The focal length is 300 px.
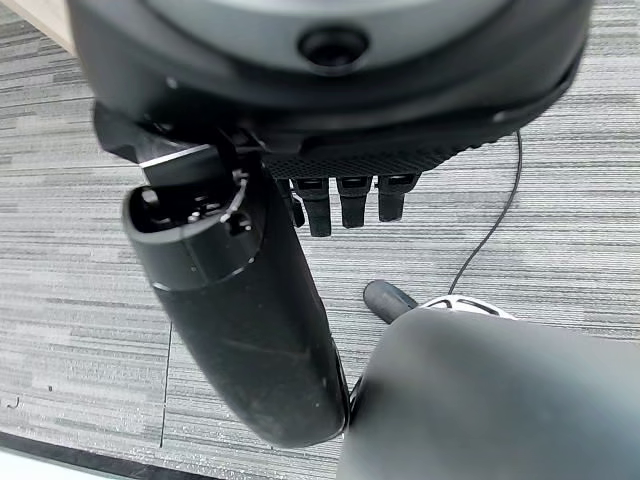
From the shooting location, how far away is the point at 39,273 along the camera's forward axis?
785 mm

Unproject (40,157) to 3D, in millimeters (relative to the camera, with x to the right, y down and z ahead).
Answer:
(-764, -254, 822)

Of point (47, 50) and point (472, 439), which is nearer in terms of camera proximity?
point (472, 439)

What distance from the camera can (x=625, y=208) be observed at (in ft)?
1.730

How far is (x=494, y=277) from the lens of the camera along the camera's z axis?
562mm

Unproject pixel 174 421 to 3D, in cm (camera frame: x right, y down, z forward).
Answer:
(-31.7, 37.4, 66.0)

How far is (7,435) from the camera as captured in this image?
71.2cm

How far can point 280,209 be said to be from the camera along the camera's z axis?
75 millimetres

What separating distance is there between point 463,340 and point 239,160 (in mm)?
103

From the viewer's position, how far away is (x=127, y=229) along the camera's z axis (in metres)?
0.064

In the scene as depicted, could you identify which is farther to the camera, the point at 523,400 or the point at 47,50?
the point at 47,50

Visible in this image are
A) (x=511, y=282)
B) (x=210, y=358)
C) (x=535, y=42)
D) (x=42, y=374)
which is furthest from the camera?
(x=42, y=374)

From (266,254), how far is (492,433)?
7.8cm

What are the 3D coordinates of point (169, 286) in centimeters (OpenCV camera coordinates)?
(-3.4, 0.8, 6.9)

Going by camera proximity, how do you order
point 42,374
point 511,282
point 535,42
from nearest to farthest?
point 535,42 < point 511,282 < point 42,374

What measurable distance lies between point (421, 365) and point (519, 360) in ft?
0.105

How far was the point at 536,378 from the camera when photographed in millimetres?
88

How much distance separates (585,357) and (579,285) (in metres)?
0.589

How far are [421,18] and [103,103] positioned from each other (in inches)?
2.33

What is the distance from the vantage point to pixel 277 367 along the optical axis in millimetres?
89

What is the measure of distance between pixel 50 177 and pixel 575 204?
3.989 ft

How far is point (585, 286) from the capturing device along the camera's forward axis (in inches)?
20.98

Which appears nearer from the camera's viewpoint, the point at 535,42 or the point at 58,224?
the point at 535,42
